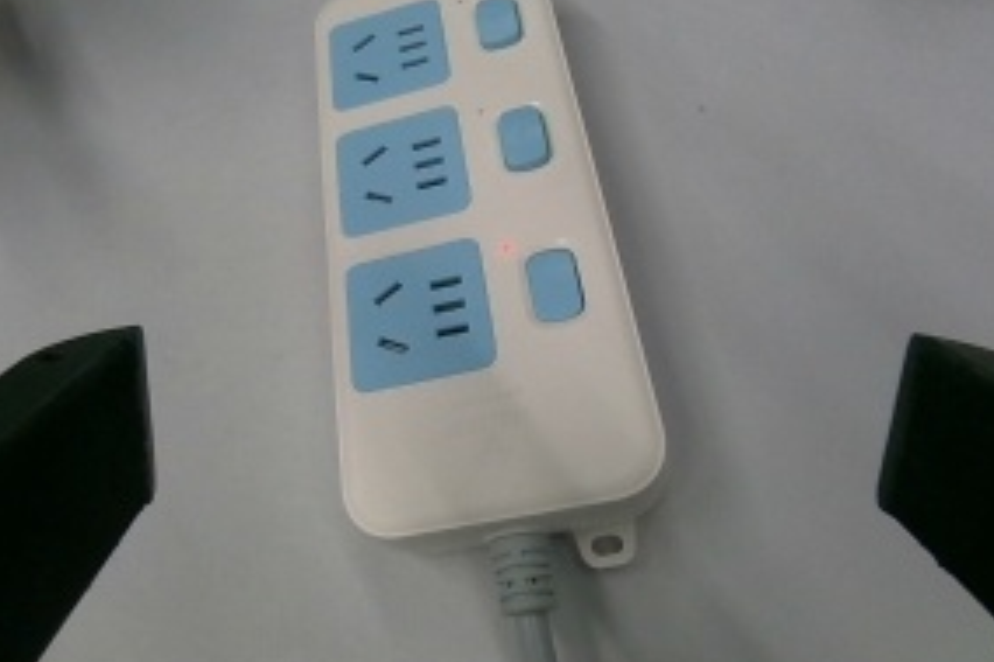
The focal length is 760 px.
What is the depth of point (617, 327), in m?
0.166
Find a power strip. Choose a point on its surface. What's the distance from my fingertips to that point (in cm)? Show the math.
Where the fingertips would meet: at (496, 338), depth: about 11.2 cm
Power strip: at (502, 429), depth: about 16.3 cm
Forward = object depth - fingertip depth = 16.3 - 11.2 = 5.1 cm
Right of the fingertips: about 0.5 cm
Down from the fingertips: about 2.2 cm
Total distance = sqrt(forward^2 + right^2 + down^2) = sqrt(5.1^2 + 0.5^2 + 2.2^2) = 5.6 cm
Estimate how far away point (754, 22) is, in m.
0.228
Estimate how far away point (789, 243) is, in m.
0.195
